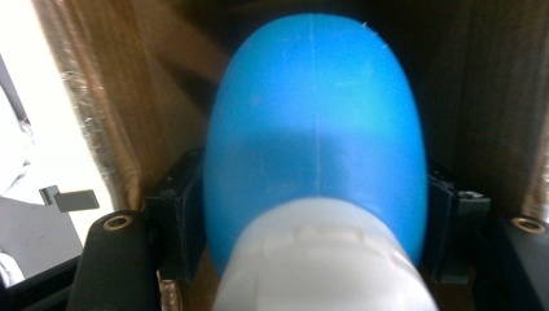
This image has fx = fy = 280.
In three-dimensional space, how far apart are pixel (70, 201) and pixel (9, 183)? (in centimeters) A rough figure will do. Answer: 100
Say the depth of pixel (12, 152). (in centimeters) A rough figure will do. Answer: 93
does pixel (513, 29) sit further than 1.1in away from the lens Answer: Yes.
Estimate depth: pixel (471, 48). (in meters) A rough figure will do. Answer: 0.08
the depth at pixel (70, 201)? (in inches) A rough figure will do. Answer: 11
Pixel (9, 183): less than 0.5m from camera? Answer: No.
